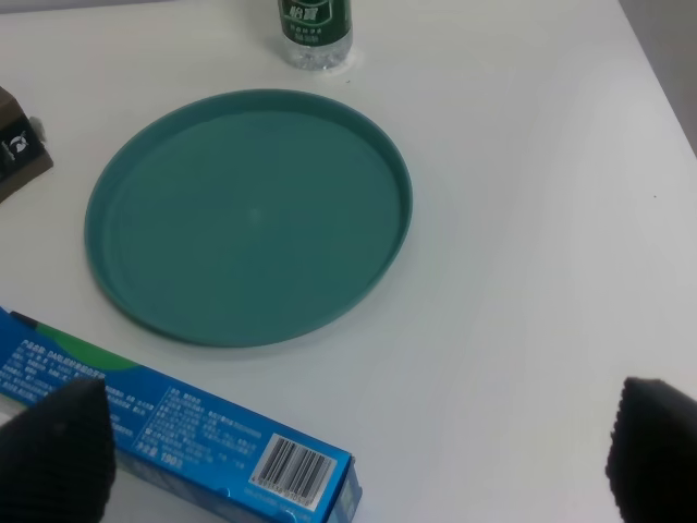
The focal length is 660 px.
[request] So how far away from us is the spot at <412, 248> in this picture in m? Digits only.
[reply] 0.459
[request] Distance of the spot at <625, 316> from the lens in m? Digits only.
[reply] 0.423
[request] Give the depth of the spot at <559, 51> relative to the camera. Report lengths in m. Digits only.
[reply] 0.579
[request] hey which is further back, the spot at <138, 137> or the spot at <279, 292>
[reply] spot at <138, 137>
